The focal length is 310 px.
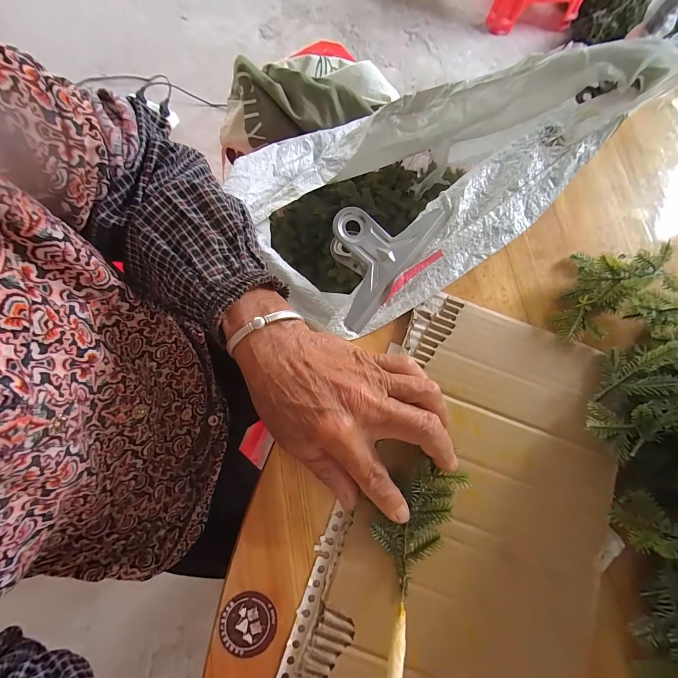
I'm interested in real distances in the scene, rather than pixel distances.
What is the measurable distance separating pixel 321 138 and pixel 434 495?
473mm

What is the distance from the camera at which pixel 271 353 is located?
19.4 cm

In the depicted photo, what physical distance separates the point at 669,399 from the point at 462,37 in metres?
1.665

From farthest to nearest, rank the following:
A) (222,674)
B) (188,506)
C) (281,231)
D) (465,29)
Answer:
(465,29), (281,231), (188,506), (222,674)

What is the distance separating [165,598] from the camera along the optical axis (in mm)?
804

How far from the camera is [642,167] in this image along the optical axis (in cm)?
29.0

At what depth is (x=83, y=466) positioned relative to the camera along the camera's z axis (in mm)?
211

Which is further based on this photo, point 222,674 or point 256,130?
point 256,130

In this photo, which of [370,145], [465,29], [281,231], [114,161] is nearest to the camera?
[114,161]

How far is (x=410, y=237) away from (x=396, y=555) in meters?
0.230

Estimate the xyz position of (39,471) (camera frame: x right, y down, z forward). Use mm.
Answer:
(-172, 76, 179)

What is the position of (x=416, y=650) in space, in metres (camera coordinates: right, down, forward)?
(0.048, 0.190, 0.191)

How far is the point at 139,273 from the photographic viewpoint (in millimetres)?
244

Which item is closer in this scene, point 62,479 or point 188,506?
point 62,479

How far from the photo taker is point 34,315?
6.69 inches

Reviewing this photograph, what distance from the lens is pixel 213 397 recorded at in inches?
14.70

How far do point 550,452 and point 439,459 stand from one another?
0.293 ft

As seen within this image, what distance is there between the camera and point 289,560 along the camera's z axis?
20.1 cm

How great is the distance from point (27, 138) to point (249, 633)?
1.008 ft

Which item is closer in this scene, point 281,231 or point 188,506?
point 188,506

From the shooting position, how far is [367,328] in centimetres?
23.8

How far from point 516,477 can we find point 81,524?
0.335 m

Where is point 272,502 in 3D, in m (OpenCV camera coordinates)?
(-0.045, 0.110, 0.210)
